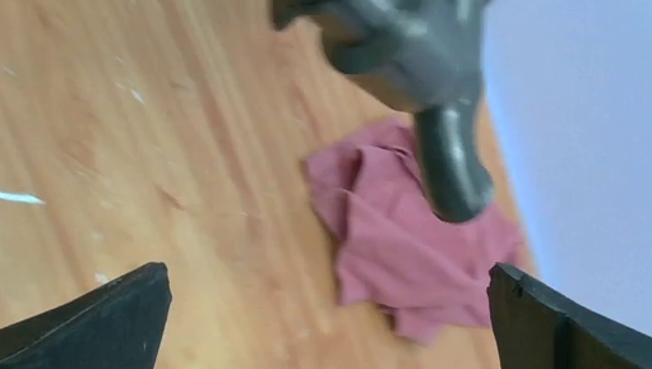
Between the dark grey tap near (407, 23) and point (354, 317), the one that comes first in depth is the dark grey tap near (407, 23).
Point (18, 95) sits 331 mm from the camera.
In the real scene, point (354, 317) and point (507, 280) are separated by 385 mm, point to point.
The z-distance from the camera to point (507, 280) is 129 mm.
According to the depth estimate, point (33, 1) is 345 mm from the camera.
